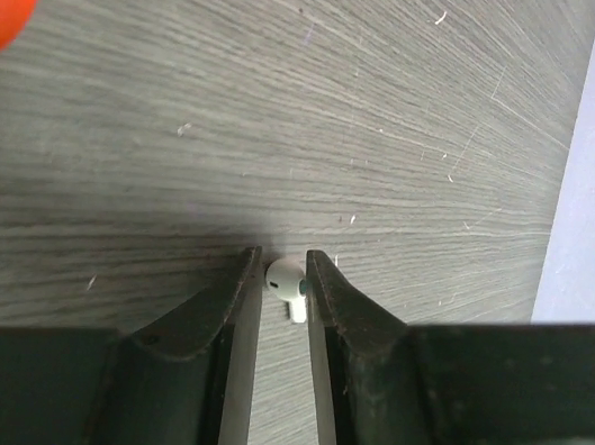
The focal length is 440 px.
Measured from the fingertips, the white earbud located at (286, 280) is 12 millimeters away.
